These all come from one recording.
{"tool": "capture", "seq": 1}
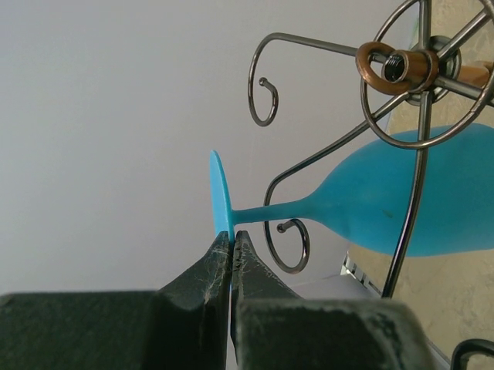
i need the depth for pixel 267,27 The camera sees pixel 267,27 at a depth of 16 inches.
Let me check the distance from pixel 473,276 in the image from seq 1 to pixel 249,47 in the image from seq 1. As the crow flies, pixel 473,276 in the image from seq 1 to pixel 249,47 in the image from seq 1 is 17 inches.
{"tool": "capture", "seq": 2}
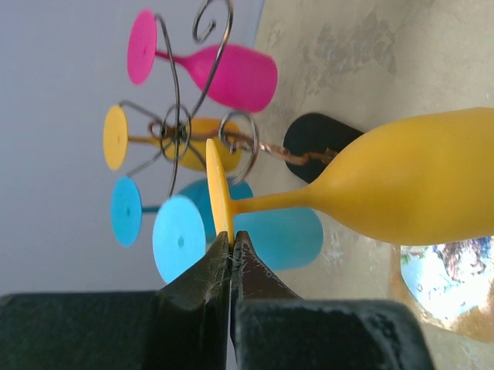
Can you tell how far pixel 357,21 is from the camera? Pixel 357,21 appears at a camera distance of 20 inches.
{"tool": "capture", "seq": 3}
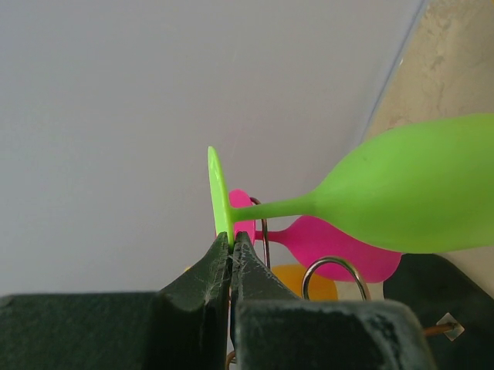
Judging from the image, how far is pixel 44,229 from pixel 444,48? The distance separating pixel 44,229 and pixel 444,48 is roughly 27 inches.
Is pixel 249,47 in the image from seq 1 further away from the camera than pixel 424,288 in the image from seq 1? No
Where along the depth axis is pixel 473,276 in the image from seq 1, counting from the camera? From where the picture was taken, pixel 473,276 in the image from seq 1 is about 16 inches away.
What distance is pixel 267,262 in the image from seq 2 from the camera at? The z-distance from the camera to pixel 267,262 in the image from seq 2 is 12 inches.
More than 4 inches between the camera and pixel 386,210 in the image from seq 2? Yes
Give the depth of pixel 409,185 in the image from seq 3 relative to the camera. The camera sees pixel 409,185 in the image from seq 3 at a depth of 6 inches.
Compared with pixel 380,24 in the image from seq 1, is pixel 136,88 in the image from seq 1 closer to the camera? Yes
